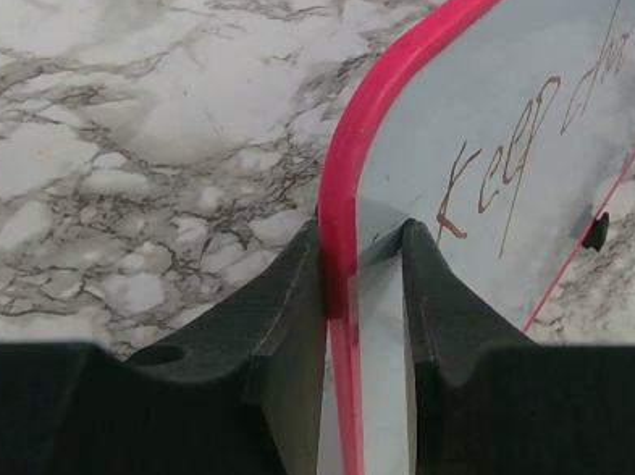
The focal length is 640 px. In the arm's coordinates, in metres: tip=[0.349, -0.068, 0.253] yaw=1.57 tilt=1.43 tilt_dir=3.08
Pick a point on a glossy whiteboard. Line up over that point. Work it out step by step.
Glossy whiteboard: at (495, 128)
Going straight down, the gripper lands at: (366, 236)
Error right in the image ≈ 0.035 m
Error up in the image ≈ 0.036 m
Image right, in the arm's axes = (cos(yaw), sin(yaw)) = (cos(1.57), sin(1.57)) = (0.001, 1.000)
Image up, in the arm's axes = (-sin(yaw), cos(yaw)) = (-1.000, 0.001)
Move = error right × image right + error up × image up = 0.035 × (0.001, 1.000) + 0.036 × (-1.000, 0.001) = (-0.036, 0.035) m
New position = tip + move = (0.349, -0.068) + (-0.036, 0.035) = (0.313, -0.033) m
Distance to move = √((-0.036)² + 0.035²) = 0.050 m
Already lined up (within 0.02 m)? 0.050 ≥ 0.02, so no
